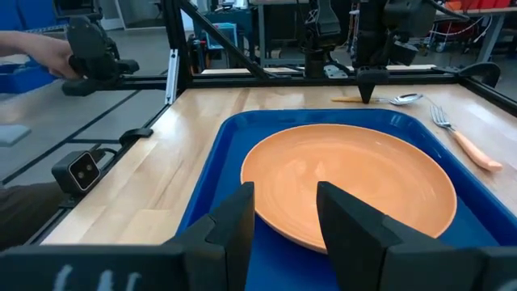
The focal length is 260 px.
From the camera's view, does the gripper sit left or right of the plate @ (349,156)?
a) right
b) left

b) left

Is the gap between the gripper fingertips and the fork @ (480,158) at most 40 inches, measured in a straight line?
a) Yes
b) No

a) Yes

